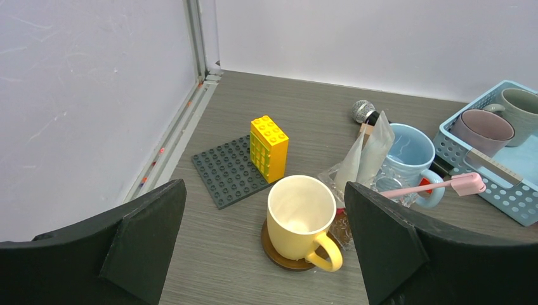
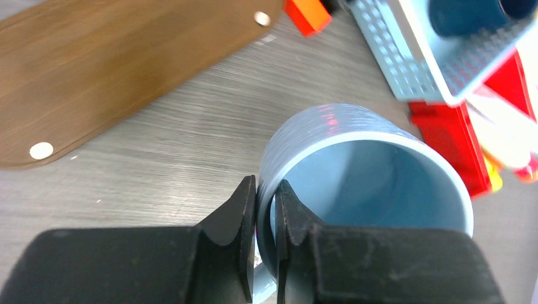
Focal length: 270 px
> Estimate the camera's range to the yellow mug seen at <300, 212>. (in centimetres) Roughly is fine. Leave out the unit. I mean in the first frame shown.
39
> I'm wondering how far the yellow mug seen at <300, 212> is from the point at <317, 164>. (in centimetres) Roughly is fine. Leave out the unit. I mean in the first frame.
16
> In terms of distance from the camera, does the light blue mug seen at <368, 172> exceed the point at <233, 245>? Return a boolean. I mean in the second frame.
True
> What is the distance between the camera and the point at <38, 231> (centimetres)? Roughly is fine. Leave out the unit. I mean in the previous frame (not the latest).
34
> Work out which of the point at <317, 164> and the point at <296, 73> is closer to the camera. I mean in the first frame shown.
point at <317, 164>
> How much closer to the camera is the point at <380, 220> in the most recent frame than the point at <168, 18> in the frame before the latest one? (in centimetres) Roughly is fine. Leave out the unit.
38
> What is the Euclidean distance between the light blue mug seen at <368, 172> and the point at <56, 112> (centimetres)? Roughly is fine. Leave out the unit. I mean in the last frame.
24
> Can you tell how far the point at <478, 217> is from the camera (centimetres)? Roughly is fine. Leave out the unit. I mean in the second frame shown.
47
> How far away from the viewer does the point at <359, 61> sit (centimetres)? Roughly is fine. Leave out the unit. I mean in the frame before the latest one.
68
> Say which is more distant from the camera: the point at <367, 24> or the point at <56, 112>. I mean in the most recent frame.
point at <367, 24>
